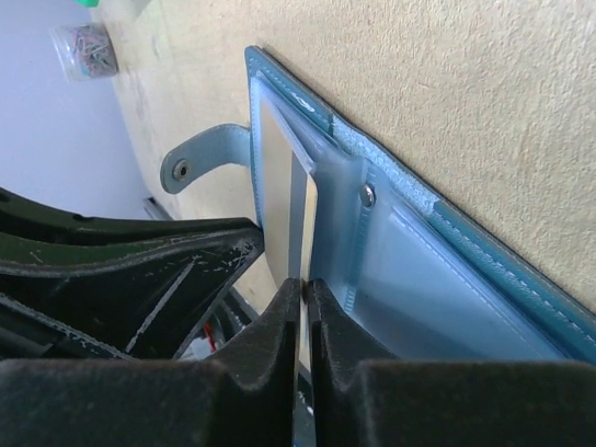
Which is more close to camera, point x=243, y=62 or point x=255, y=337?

point x=255, y=337

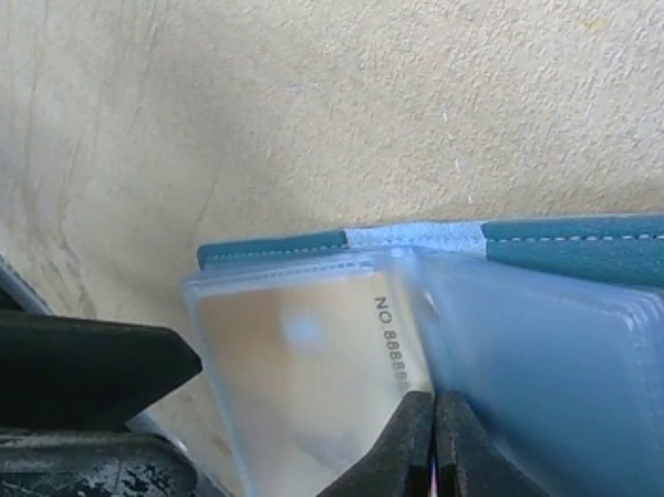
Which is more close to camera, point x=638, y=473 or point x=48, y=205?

point x=638, y=473

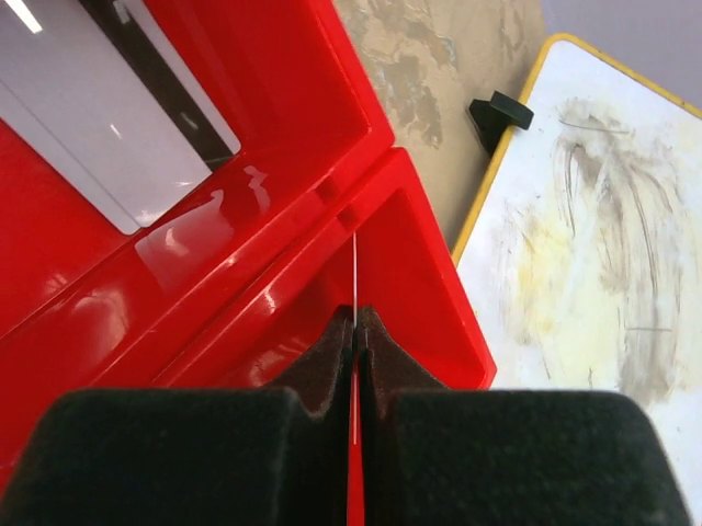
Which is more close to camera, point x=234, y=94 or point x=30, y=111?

point x=30, y=111

